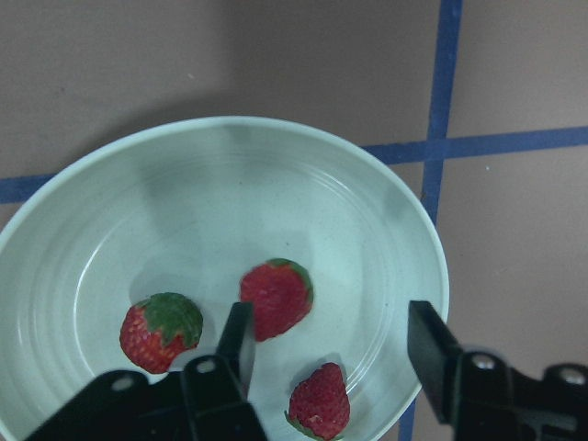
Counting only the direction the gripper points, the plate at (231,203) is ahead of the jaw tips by 1.0 inches.
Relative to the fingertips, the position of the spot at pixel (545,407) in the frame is lower.
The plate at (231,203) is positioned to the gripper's left.
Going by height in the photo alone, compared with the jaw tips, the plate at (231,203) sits higher.
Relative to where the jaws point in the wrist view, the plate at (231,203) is 1.6 inches up.
